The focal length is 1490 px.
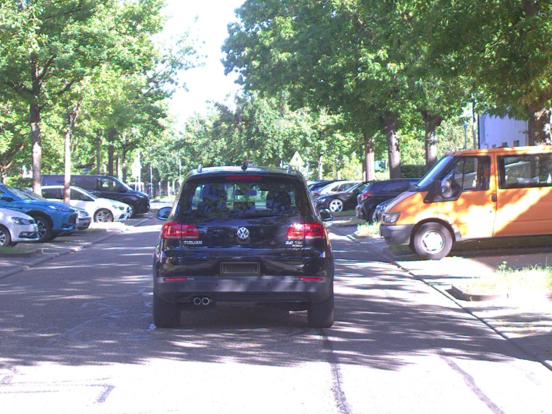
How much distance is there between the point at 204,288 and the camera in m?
14.1

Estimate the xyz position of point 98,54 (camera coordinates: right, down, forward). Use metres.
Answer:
(-5.50, -4.70, 46.34)

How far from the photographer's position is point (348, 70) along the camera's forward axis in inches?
2317

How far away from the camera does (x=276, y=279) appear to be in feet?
46.5

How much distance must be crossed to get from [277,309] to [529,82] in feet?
50.2

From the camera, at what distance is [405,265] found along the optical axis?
82.8 feet

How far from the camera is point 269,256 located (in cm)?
1413

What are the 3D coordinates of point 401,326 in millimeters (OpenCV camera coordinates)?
(1282, 1207, 15187)

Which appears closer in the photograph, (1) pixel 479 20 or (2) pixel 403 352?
(2) pixel 403 352

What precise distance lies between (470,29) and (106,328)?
1671 centimetres

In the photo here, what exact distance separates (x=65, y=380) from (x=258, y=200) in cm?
349

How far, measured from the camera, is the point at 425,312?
54.6 feet

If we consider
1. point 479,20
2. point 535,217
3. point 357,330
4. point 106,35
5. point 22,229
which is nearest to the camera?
point 357,330

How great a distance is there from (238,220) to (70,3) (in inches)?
846

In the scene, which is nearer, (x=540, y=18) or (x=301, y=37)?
(x=540, y=18)

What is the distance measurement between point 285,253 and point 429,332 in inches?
68.5

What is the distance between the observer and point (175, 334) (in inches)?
569

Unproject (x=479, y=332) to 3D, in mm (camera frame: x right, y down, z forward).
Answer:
(2019, 1240, 14773)

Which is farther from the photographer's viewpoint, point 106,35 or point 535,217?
point 106,35

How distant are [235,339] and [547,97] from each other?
1779cm

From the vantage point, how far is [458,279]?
21764 millimetres

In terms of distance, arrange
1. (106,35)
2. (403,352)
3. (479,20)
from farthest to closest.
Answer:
(106,35)
(479,20)
(403,352)

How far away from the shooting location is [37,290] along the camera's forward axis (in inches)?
836
